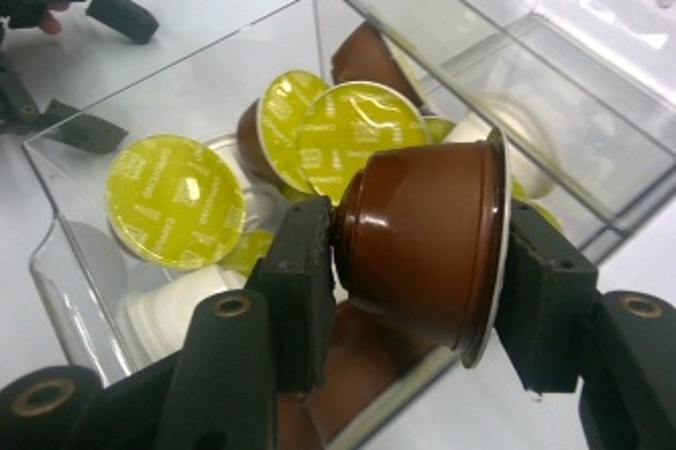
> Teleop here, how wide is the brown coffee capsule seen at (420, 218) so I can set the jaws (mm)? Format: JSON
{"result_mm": 35}
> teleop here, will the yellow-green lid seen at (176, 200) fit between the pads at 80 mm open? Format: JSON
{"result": true}
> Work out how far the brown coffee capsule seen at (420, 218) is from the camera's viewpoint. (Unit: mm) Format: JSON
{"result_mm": 86}
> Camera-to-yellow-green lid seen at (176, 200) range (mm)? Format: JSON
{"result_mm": 163}
